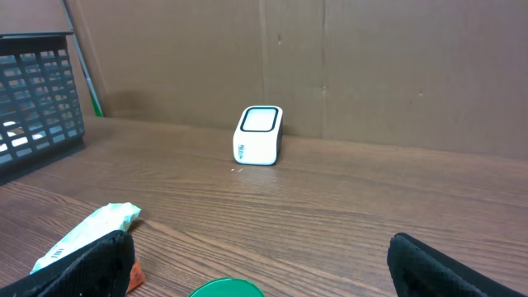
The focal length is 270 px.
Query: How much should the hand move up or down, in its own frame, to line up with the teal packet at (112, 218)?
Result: down 17.3 centimetres
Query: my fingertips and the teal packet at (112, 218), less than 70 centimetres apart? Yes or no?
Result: yes
